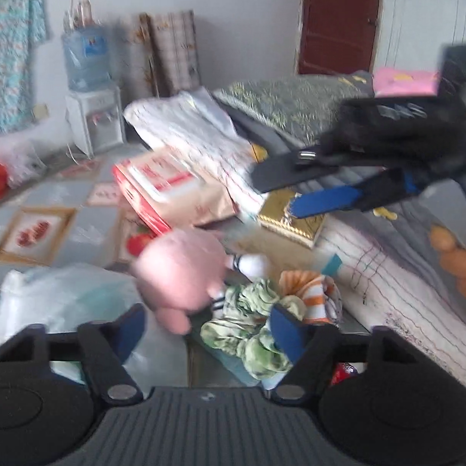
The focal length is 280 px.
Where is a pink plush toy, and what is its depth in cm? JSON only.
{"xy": [179, 271], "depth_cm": 22.6}
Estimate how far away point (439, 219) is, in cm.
36.3
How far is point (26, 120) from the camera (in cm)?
127.3
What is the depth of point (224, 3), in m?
1.489
